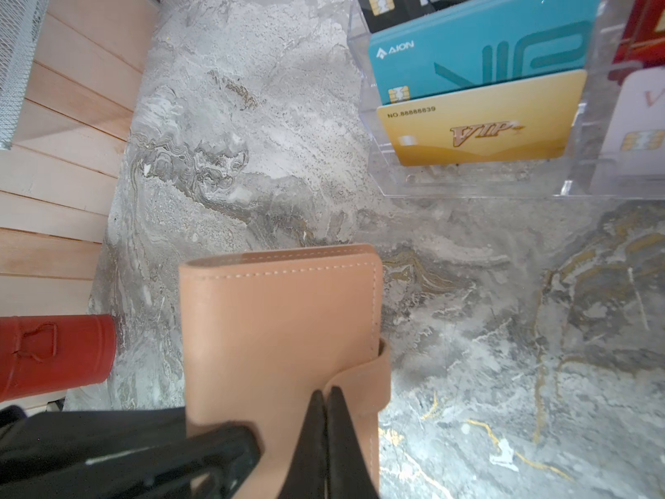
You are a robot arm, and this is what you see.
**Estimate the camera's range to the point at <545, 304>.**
About 0.147 m.

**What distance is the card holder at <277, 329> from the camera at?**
About 0.095 m.

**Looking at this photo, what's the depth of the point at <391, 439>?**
About 0.177 m.

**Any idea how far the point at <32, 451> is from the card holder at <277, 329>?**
About 0.086 m.

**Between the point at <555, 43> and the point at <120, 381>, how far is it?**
About 0.506 m.

